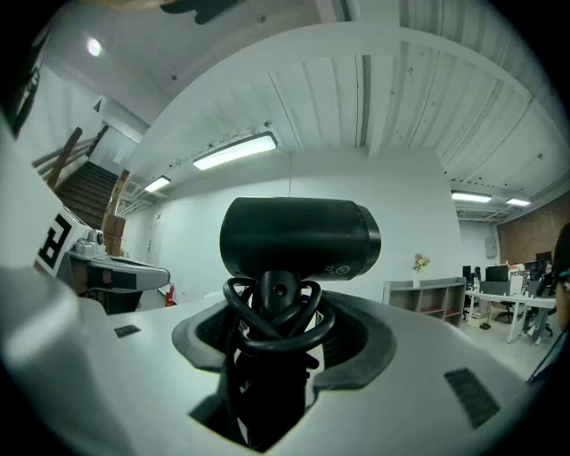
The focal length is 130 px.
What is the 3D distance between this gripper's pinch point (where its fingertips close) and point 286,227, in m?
0.05

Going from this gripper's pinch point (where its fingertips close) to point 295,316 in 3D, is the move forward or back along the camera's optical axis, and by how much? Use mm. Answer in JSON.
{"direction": "back", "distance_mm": 33}

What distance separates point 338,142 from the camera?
4.832 ft

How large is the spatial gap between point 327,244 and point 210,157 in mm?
1799

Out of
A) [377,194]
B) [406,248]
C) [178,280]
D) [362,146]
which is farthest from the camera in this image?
[178,280]

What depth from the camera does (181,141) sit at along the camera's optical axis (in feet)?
4.89

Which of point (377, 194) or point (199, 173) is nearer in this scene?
point (377, 194)

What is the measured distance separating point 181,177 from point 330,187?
3073 mm

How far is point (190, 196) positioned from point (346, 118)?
9.869 ft

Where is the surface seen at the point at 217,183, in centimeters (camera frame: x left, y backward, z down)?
(118.2, -219.2, -76.2)

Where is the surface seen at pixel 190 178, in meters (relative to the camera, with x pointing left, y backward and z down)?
(2.070, -2.511, -1.040)

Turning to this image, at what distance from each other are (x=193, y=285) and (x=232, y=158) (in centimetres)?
198.1

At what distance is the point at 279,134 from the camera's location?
4.776 feet

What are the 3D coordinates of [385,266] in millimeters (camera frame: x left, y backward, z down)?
(-957, -1050, 390)

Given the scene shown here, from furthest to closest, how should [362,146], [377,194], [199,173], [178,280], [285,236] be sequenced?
[199,173]
[178,280]
[362,146]
[377,194]
[285,236]

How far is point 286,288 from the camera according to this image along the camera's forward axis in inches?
3.36

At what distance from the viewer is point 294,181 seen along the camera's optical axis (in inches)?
64.43

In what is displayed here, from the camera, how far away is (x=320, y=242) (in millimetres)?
93

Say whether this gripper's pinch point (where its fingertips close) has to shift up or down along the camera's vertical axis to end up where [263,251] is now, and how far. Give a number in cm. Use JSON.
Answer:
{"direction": "up", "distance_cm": 3.5}

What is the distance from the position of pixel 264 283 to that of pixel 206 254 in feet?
7.06

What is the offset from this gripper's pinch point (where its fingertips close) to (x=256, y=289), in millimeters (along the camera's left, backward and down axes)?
(13, 17, -6)

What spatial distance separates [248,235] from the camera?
0.301 feet

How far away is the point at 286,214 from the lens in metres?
0.10

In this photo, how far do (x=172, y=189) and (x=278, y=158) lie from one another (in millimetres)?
3141

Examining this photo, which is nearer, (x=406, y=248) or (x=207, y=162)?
(x=406, y=248)

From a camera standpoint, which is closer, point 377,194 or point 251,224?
point 251,224

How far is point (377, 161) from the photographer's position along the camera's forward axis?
4.313ft
